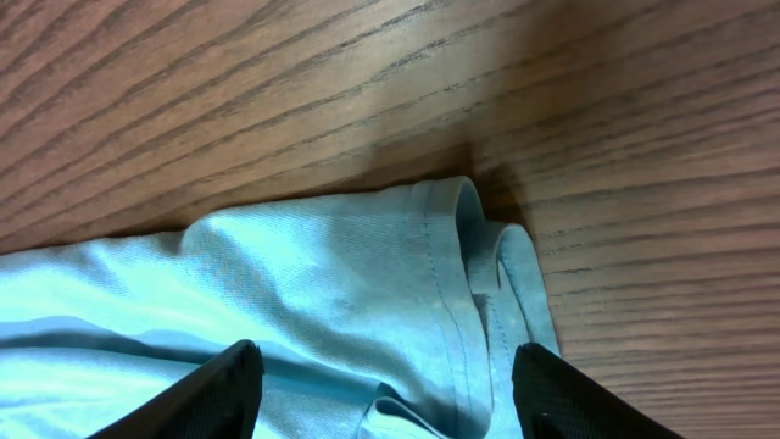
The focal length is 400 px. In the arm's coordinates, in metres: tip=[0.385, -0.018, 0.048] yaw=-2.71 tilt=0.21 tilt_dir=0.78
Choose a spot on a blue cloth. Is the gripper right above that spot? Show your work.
Blue cloth: pixel (380, 288)
Going straight down, the gripper lands at: (406, 282)
Error right in the image ≈ -0.009 m
Error up in the image ≈ -0.008 m
Image right, in the arm's axes = (cos(yaw), sin(yaw)) = (cos(-2.71), sin(-2.71)) = (-0.908, -0.418)
Image up, in the arm's axes = (-sin(yaw), cos(yaw)) = (0.418, -0.908)
Move = error right × image right + error up × image up = -0.009 × (-0.908, -0.418) + (-0.008) × (0.418, -0.908) = (0.005, 0.011) m
New position = tip + move = (0.385, -0.018) + (0.005, 0.011) = (0.390, -0.007) m
Length of the move = √(0.005² + 0.011²) = 0.012 m
Lined up (within 0.02 m)? 0.012 < 0.02, so yes
